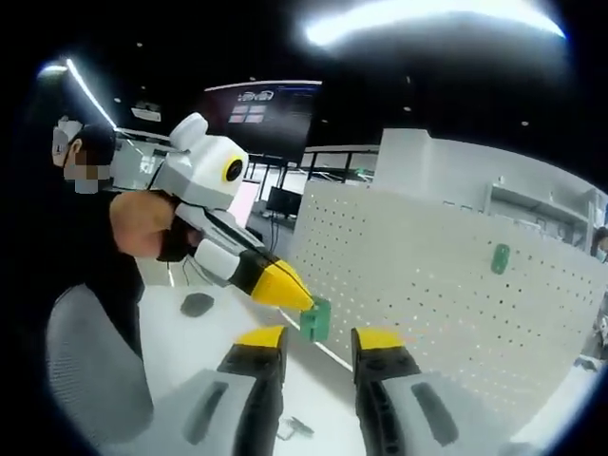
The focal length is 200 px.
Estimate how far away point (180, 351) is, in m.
0.265
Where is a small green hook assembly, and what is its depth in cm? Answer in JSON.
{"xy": [315, 318], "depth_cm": 15.1}
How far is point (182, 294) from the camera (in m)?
0.446
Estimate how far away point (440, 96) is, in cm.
165.4
